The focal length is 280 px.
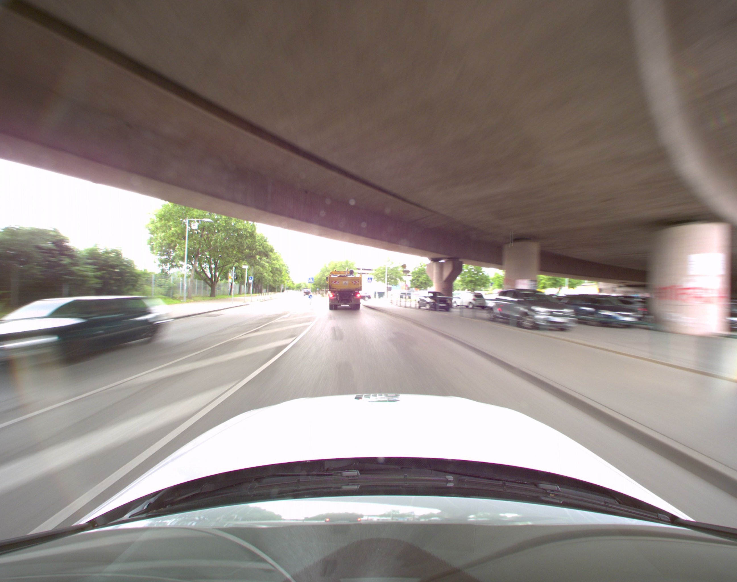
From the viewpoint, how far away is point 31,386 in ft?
15.1

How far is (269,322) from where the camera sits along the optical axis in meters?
13.3

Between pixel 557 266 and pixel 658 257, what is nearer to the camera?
pixel 658 257

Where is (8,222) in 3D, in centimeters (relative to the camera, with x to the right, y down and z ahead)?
(-1756, -315, 1325)

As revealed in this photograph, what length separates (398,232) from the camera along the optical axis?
2244cm

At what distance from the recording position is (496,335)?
27.7 ft

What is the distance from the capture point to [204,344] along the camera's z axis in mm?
8018

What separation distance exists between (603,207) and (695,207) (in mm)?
2894

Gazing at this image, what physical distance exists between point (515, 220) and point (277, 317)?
1385cm

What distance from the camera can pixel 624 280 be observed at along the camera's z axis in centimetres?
3738

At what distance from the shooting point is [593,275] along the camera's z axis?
116ft

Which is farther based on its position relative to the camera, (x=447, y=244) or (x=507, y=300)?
(x=447, y=244)

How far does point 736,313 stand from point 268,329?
866 inches

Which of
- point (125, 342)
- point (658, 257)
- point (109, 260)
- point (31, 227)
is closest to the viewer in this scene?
point (125, 342)

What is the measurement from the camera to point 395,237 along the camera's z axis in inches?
875

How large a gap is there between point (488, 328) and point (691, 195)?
322 inches

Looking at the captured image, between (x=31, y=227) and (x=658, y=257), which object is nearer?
(x=658, y=257)

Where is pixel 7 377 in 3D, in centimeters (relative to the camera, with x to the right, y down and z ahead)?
(-670, 159, 504)

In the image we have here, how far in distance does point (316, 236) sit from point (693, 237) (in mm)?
20550

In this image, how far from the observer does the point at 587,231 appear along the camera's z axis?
1502cm

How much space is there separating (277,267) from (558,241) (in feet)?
222

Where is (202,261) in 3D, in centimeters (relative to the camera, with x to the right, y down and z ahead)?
(-2190, -347, 3536)

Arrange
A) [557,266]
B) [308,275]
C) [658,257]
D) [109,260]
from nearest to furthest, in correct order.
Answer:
[658,257] → [109,260] → [308,275] → [557,266]
